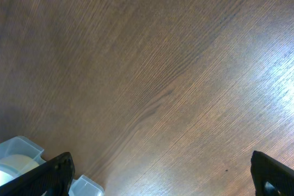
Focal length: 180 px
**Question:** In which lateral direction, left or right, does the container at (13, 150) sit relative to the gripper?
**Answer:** Left, judging by the image.

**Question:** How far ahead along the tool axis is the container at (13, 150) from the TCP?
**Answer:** Something like 22.7 centimeters.

